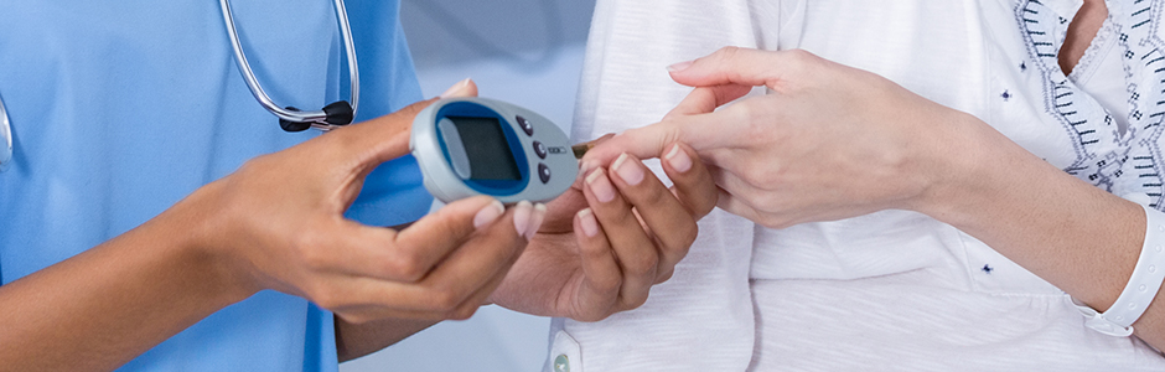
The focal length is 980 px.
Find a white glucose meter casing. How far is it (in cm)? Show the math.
Pixel: (491, 151)
Endpoints: (409, 138), (578, 168)
Size in pixels = sqrt((578 - 409)**2 + (168 - 138)**2) = 172 px
Actual size ~ 8.0 cm
Depth = focal length * actual size / size in pixels = 980 * 8.0 / 172 = 45.6 cm
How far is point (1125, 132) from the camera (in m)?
0.67
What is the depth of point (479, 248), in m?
0.43
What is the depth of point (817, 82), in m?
0.55
